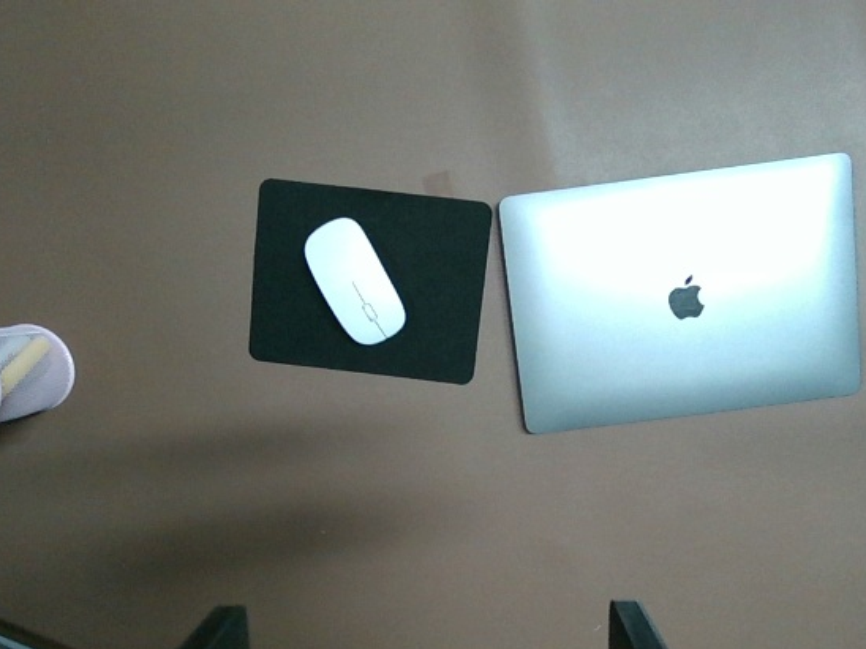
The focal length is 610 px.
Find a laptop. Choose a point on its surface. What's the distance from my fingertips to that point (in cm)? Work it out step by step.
Where the fingertips would meet: at (432, 617), depth ≈ 16.4 cm
Laptop: at (685, 292), depth ≈ 53.6 cm
Forward = object depth - fingertip depth = 53.6 - 16.4 = 37.2 cm
Right of the fingertips ≈ 19.8 cm
Down from the fingertips ≈ -14.4 cm
Straight-line distance = √(forward² + right² + down²) = √(37.2² + 19.8² + (-14.4)²) = 44.5 cm
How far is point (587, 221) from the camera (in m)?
0.530
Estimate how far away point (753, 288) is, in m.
0.535
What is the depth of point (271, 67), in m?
0.522
